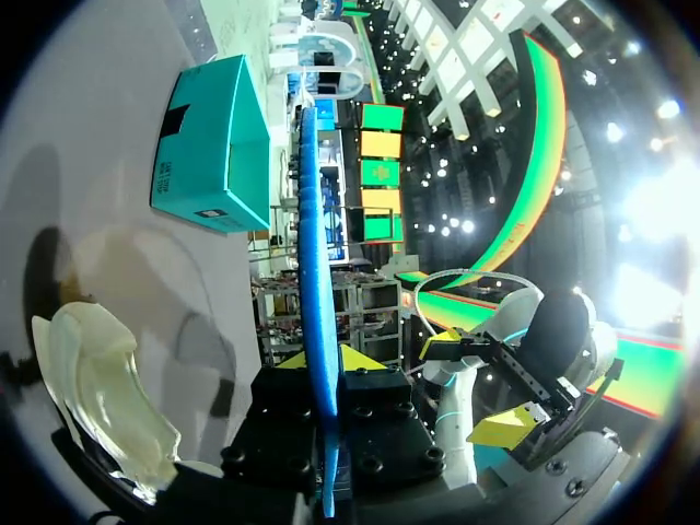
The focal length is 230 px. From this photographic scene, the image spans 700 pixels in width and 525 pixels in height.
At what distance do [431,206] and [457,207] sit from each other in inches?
43.80

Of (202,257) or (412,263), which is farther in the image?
(412,263)

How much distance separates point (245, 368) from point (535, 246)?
5.158 metres

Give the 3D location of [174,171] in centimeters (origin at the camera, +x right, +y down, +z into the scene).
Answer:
(-25.6, -13.7, 26.8)

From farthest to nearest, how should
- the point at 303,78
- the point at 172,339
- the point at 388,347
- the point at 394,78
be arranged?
the point at 394,78 > the point at 303,78 > the point at 388,347 > the point at 172,339

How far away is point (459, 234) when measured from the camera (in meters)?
5.367

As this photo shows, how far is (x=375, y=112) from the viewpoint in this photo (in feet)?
20.320

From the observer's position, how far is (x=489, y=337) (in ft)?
0.632

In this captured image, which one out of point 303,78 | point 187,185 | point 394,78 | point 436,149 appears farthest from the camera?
point 394,78

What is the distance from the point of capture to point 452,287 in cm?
522.5

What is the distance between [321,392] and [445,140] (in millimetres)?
6980

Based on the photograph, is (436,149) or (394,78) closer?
(436,149)

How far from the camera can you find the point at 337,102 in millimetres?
6217

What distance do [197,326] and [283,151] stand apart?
611.1 centimetres

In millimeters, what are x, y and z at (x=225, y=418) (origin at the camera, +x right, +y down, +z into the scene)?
(-284, 389, 419)

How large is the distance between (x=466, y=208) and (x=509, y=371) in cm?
591.7

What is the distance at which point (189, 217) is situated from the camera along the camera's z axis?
0.371m

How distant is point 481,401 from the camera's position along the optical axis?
4.241m

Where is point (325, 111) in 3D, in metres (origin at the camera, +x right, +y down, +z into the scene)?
(-0.487, -4.613, 6.058)

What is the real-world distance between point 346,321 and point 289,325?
59.6cm

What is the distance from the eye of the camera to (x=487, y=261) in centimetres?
396.5

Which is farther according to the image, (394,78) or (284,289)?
(394,78)

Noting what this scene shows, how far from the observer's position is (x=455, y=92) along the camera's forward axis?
13.556 ft
